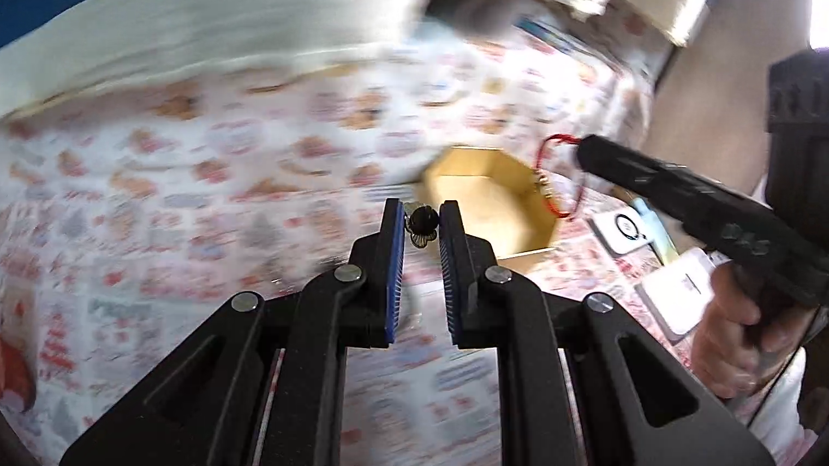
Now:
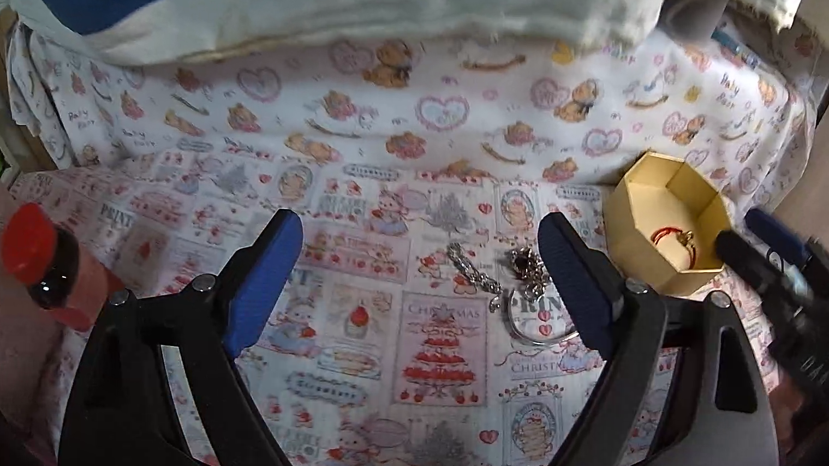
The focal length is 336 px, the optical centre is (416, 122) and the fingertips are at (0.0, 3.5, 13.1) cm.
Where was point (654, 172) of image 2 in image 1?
[469, 163]
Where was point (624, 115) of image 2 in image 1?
[420, 115]
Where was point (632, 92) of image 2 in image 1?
[424, 93]
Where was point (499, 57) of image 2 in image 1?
[276, 78]
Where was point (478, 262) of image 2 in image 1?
[294, 274]
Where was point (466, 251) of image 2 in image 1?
[282, 265]
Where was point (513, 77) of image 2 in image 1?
[294, 95]
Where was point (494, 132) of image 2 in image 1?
[288, 149]
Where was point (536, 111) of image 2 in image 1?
[323, 124]
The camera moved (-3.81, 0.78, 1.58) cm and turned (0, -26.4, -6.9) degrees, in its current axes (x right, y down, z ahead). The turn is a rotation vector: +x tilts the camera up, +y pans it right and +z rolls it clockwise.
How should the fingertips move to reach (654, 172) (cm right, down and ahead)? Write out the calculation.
Same point in image 1: (469, 163)
Lens distortion: too large to triangulate
Estimated depth ~ 25.5 cm
Right of the camera ~ 22.3 cm
Down from the camera ~ 4.7 cm
Offset = (right, down, depth) - fingertips = (22.3, 4.7, 25.5) - (0.0, 3.5, 13.1) = (22.3, 1.2, 12.4) cm
Would the fingertips close on that exact spot? no
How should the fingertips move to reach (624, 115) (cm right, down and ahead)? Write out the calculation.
Same point in image 1: (420, 115)
Lens distortion: too large to triangulate
Estimated depth ~ 22.2 cm
Right of the camera ~ 15.9 cm
Down from the camera ~ -0.5 cm
Offset = (right, down, depth) - fingertips = (15.9, -0.5, 22.2) - (0.0, 3.5, 13.1) = (15.9, -4.0, 9.1) cm
Would the fingertips close on that exact spot? no
